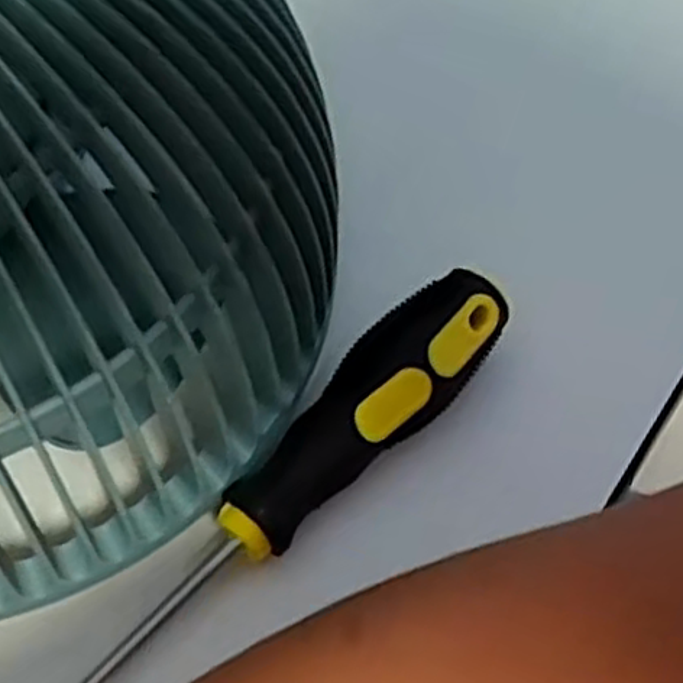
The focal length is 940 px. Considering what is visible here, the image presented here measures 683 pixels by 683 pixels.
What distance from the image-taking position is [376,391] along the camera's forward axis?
260 mm

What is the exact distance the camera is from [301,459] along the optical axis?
254 millimetres

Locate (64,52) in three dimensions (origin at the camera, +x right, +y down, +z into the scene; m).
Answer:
(-0.076, -0.080, 0.257)

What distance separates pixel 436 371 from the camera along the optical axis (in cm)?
26.7

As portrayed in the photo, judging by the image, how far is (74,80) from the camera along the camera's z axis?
26.4 cm

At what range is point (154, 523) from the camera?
0.796ft

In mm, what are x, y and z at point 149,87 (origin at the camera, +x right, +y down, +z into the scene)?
(-59, -77, 288)

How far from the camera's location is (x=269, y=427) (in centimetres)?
25.7

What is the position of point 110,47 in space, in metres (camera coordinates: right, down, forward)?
(-0.067, -0.085, 0.273)

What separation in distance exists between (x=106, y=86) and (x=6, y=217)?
0.049 metres

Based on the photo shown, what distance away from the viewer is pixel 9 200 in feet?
0.852

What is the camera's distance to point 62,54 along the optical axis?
257 mm

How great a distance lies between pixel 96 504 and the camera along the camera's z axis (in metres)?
0.266
